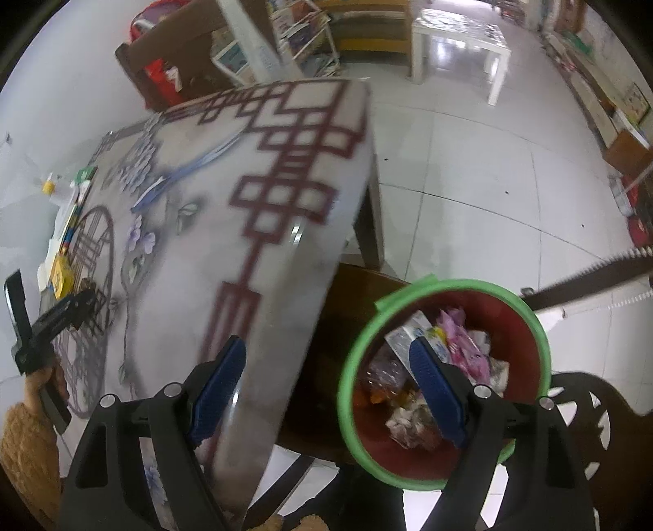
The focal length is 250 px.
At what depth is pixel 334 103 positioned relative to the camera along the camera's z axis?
23.1 cm

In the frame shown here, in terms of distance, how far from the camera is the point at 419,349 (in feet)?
0.333

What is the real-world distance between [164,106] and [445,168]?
43.25 inches

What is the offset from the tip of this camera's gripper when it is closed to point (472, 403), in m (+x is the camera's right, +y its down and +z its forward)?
(0.048, 0.006, -0.064)

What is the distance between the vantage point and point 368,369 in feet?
1.056

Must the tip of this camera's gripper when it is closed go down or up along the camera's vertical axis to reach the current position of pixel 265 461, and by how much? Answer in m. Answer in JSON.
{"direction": "down", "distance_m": 0.141}

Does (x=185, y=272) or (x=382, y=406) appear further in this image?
(x=382, y=406)

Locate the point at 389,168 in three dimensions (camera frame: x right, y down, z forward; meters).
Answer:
(0.285, -0.483, 1.036)

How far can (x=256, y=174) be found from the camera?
233 mm

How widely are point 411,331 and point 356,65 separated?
184.5cm

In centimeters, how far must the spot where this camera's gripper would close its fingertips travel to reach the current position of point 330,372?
35.8

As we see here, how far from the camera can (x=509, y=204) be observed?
873mm

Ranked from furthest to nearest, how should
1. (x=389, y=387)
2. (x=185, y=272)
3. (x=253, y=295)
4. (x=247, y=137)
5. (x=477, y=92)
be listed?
(x=477, y=92), (x=389, y=387), (x=247, y=137), (x=185, y=272), (x=253, y=295)

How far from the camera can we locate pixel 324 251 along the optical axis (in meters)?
0.213

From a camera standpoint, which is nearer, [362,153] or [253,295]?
[253,295]

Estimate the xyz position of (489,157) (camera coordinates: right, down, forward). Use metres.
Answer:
(0.802, -0.583, 0.941)

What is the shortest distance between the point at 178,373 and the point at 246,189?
0.637 feet

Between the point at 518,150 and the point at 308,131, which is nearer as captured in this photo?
the point at 308,131

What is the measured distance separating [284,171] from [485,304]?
0.265 m

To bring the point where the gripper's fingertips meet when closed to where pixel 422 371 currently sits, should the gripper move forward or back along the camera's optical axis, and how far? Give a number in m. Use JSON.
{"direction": "back", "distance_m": 0.033}

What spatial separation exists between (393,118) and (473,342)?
1241mm

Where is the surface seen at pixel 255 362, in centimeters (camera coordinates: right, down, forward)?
(-5.6, 6.9, 18.6)

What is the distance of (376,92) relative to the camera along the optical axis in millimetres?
1183

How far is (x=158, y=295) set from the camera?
8.97 inches

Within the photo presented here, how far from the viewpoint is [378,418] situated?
0.336 m

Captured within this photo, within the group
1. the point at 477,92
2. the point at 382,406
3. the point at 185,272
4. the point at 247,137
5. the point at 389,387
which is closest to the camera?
the point at 185,272

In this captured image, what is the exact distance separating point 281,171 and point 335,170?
0.173 feet
